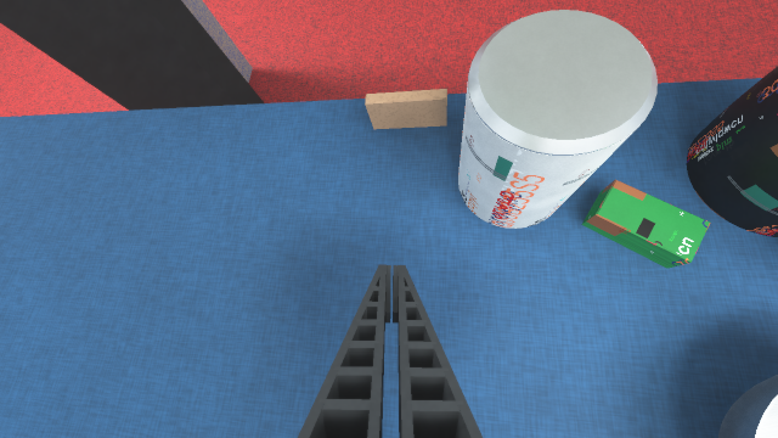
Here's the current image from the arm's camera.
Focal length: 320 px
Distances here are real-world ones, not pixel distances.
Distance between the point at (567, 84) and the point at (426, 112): 124 mm
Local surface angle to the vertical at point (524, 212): 0°
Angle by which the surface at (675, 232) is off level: 0°
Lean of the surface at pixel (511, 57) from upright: 90°
